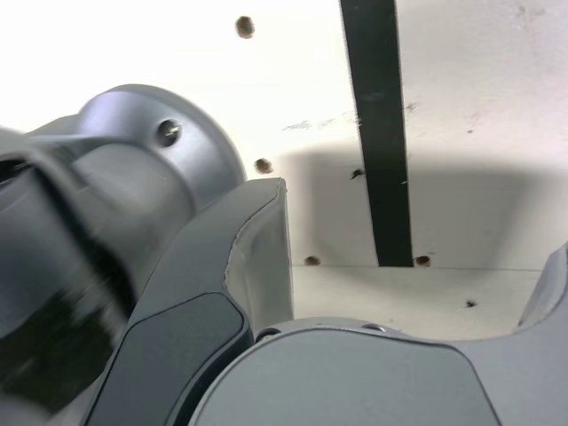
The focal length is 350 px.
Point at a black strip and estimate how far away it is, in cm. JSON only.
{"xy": [369, 19], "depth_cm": 13.2}
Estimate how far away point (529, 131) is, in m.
0.14
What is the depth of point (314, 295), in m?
0.24
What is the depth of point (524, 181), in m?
0.15
